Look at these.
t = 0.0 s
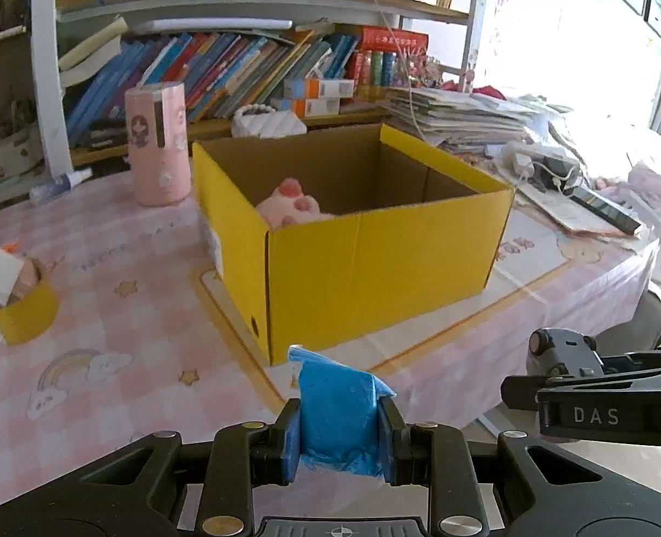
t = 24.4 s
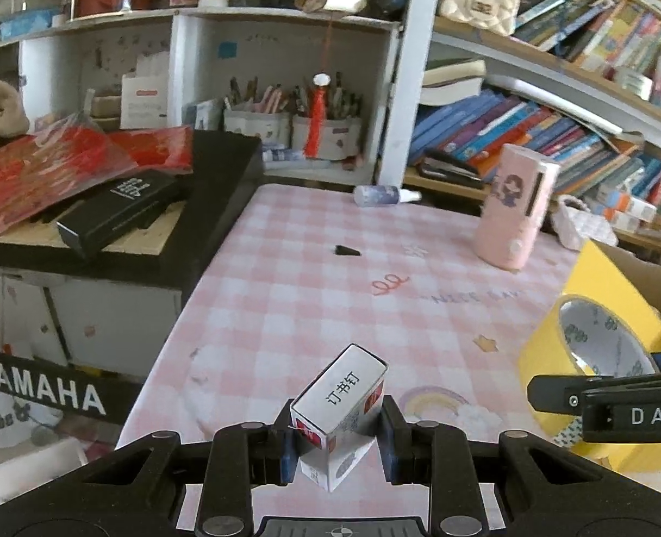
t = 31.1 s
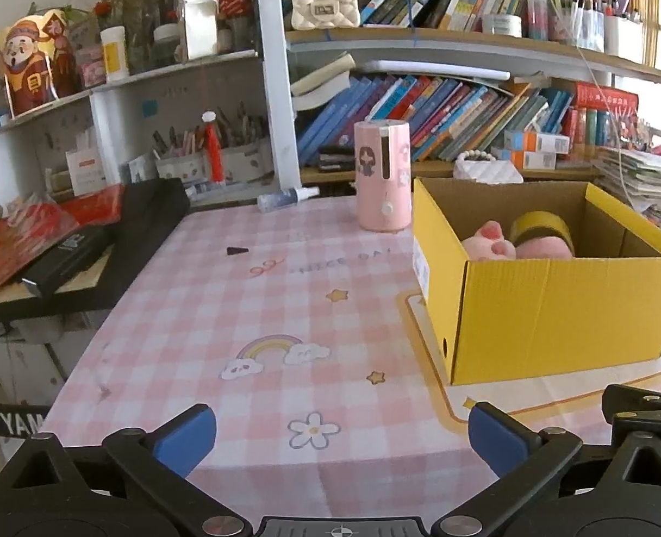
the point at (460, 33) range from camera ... 665 mm
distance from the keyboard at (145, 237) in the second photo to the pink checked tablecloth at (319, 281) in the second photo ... 218 mm
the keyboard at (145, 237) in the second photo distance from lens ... 451 mm
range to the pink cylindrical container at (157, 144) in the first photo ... 475 mm
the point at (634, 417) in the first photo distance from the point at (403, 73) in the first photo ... 950 mm
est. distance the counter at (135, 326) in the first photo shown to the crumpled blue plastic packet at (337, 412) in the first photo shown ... 270 mm
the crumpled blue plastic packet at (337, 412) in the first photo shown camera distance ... 123 mm
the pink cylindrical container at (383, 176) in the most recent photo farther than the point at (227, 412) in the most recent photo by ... 257 mm
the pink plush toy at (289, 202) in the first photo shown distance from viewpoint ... 379 mm
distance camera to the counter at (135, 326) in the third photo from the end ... 328 mm
